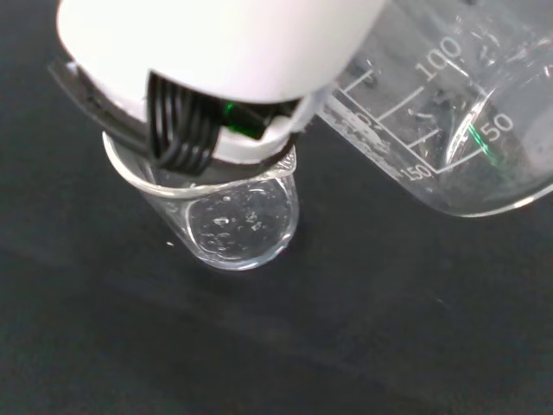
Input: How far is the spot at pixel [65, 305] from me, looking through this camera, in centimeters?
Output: Approx. 27.7 cm.
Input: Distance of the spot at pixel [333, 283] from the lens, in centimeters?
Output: Approx. 26.5 cm.
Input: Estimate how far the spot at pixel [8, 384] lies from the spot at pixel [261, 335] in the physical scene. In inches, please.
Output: Approx. 5.1 in.
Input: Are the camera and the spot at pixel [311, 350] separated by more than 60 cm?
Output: No.
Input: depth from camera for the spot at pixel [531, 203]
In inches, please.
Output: Approx. 10.6 in.
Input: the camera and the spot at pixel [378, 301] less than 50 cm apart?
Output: Yes.
